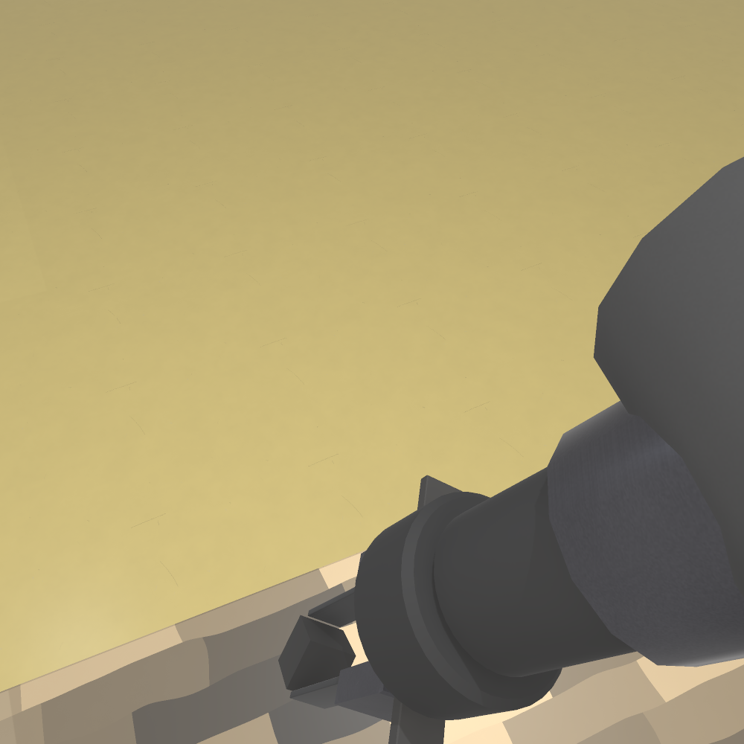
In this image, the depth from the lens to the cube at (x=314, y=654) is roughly 1.0 feet.
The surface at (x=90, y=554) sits 4.3 feet from the camera.
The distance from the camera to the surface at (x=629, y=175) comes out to 7.2 feet.
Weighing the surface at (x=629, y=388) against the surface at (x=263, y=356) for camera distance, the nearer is the surface at (x=629, y=388).
